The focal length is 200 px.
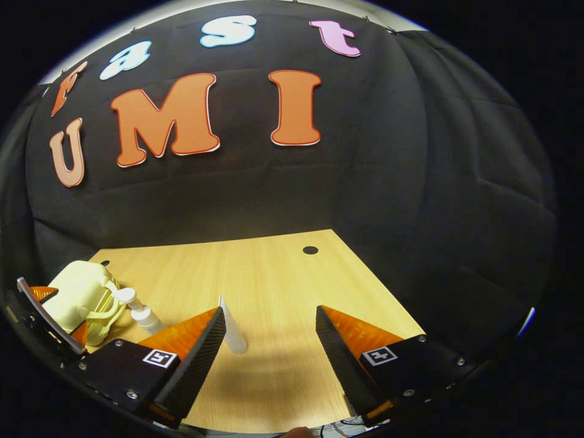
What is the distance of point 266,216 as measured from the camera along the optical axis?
0.687 m

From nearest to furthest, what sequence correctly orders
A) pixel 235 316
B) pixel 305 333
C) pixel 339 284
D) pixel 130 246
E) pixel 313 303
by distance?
pixel 305 333
pixel 235 316
pixel 313 303
pixel 339 284
pixel 130 246

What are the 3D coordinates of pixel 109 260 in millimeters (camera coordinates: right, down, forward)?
(-732, 187, 516)

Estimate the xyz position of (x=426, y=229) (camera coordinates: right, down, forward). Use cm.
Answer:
(46.5, 3.6, 55.5)

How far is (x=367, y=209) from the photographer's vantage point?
2.510ft

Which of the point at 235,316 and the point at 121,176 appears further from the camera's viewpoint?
the point at 121,176

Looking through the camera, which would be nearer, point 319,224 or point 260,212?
point 260,212

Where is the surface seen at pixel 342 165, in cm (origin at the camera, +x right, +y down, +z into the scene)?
(18.0, -21.3, 65.0)

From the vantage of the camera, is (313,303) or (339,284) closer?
(313,303)

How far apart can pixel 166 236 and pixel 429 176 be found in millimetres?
949

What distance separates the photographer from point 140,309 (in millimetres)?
215

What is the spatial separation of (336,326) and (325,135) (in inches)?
24.12

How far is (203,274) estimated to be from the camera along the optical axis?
51.7cm

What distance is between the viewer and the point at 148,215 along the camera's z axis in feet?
1.816

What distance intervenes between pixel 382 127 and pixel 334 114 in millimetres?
185

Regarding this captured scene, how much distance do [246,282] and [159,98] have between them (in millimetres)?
667

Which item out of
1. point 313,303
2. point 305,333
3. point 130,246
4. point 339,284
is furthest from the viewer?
point 130,246

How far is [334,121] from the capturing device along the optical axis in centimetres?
56.0

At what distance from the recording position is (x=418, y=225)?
57.9 centimetres

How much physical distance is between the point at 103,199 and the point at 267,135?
644mm

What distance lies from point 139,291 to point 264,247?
1.495 ft

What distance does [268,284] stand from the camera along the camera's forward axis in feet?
1.615

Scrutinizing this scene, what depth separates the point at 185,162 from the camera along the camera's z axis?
0.503 m
